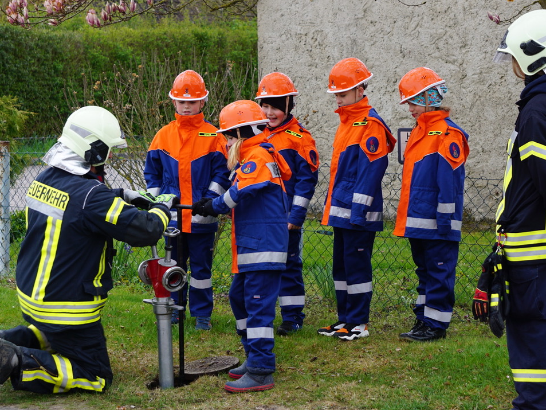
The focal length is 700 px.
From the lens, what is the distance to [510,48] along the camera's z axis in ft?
12.1

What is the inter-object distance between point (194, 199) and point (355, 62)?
1691mm

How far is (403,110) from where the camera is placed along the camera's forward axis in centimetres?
1008

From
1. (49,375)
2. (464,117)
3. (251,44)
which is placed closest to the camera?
(49,375)

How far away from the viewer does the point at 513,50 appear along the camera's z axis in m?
3.68

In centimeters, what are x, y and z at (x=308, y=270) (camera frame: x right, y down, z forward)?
(37, 69, 736)

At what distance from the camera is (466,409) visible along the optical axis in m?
4.08

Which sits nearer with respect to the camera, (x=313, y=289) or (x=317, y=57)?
(x=313, y=289)

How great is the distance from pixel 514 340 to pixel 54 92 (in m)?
15.4

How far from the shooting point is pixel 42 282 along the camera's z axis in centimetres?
419

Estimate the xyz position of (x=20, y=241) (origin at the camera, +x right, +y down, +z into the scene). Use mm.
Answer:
(-3249, 471, 8979)

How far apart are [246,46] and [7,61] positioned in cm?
642

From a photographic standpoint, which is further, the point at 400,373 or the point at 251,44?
the point at 251,44

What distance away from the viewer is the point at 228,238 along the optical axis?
8.47m

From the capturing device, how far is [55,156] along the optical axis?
14.1 ft

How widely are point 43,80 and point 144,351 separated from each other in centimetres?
1305

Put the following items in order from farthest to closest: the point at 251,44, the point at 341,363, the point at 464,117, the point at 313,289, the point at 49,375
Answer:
the point at 251,44, the point at 464,117, the point at 313,289, the point at 341,363, the point at 49,375

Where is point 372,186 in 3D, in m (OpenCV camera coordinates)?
(0.75, -0.14, 5.31)

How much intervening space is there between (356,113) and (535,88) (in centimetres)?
199

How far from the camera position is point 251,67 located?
56.9ft

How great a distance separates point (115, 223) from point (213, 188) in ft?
5.59

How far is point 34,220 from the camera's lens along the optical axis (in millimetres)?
4294

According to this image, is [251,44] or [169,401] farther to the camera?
[251,44]
